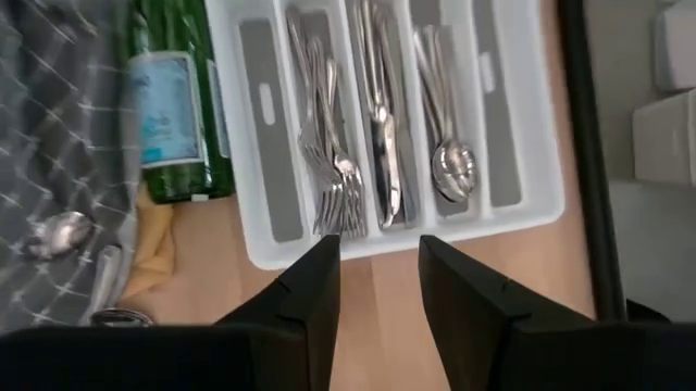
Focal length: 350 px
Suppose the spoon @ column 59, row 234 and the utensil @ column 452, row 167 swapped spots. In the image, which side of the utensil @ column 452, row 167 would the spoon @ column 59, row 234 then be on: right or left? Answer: right
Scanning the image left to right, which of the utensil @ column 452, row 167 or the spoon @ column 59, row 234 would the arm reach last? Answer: the utensil
